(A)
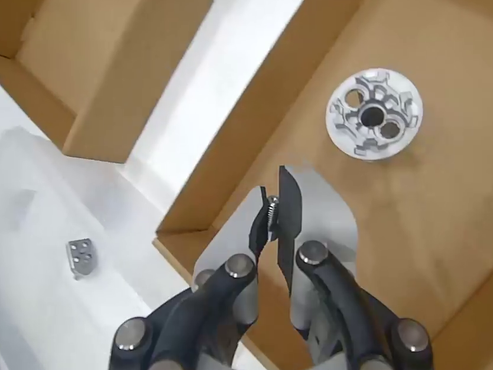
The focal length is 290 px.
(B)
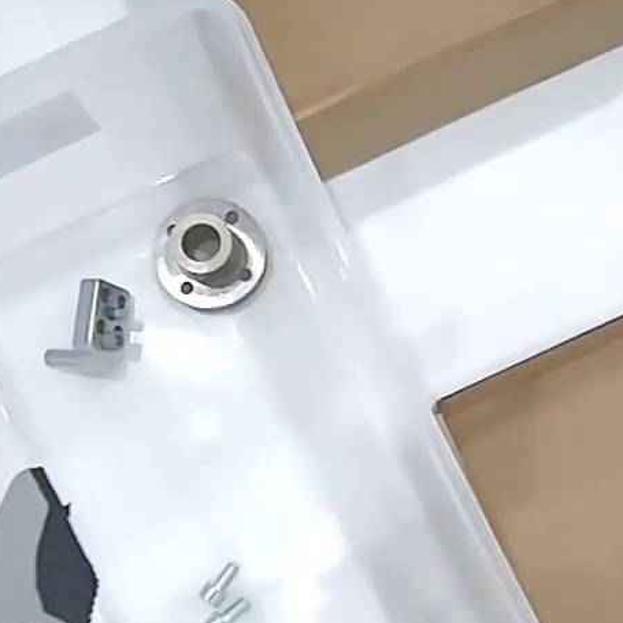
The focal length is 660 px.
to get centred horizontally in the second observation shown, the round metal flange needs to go right.
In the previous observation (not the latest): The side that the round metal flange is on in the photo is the right.
